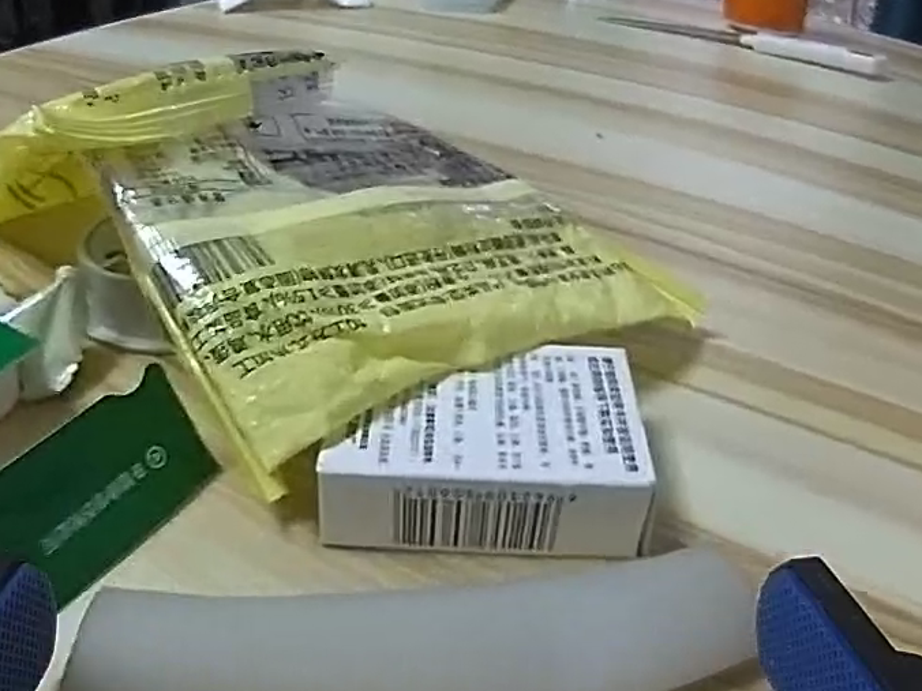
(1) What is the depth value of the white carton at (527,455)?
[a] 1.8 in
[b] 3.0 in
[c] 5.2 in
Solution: c
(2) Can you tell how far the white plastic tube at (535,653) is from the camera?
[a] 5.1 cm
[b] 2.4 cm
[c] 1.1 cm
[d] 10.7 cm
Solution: d
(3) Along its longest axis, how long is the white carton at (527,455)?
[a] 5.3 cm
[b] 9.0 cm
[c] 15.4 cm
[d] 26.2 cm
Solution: a
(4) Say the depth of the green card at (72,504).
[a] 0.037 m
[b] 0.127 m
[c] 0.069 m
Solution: b
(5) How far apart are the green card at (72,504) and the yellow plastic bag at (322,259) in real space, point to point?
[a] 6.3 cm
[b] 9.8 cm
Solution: a
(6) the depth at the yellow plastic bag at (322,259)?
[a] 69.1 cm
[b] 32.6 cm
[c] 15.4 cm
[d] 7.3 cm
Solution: c
